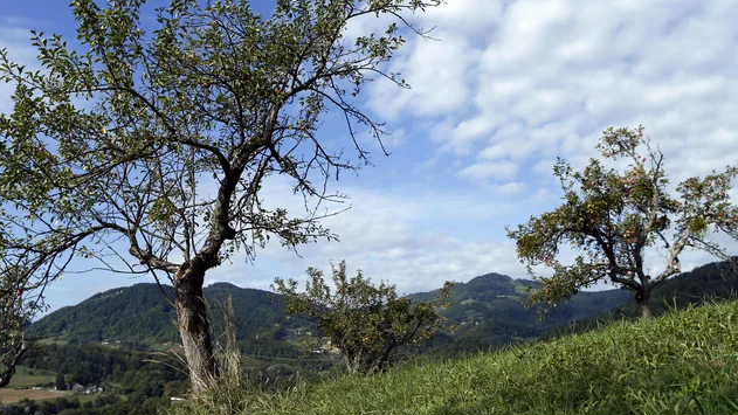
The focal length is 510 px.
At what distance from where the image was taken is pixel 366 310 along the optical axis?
26626 mm

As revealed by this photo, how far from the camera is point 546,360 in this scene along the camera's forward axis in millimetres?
6080

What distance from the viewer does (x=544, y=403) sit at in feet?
14.7

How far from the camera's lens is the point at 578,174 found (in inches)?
822

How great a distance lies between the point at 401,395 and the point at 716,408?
356 centimetres

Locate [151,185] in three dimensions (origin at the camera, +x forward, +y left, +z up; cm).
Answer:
(1199, 513, 53)

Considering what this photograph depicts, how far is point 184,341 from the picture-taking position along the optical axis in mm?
10415

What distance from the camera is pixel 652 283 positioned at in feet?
66.8

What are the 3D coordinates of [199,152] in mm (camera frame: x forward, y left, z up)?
(12383, 4134, 1346)

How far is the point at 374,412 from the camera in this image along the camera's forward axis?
5591mm

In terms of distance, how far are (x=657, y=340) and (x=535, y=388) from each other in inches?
60.9

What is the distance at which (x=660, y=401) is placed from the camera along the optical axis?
365 centimetres

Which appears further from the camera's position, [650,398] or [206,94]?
[206,94]

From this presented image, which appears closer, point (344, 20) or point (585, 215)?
point (344, 20)

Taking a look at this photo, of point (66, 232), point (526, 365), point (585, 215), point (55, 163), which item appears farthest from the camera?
point (585, 215)

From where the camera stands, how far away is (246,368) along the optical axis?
1022 cm

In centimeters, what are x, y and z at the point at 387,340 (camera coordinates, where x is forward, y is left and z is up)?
(2606, -94, -673)

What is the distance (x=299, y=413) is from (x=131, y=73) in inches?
265

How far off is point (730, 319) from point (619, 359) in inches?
58.1

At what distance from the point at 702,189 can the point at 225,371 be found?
19207 millimetres

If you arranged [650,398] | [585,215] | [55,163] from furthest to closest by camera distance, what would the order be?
[585,215], [55,163], [650,398]

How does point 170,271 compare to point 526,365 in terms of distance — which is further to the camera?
point 170,271

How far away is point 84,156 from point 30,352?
18.0m
